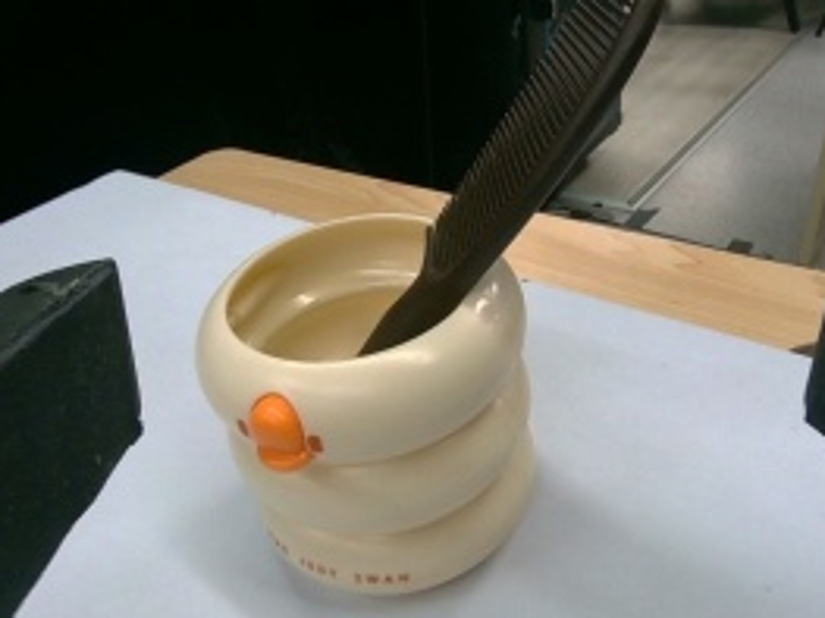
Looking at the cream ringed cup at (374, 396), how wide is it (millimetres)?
About 95 mm across.
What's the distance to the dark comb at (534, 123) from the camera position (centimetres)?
Roughly 18.1 cm.
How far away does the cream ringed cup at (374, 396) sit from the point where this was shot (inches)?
7.0 in from the camera.
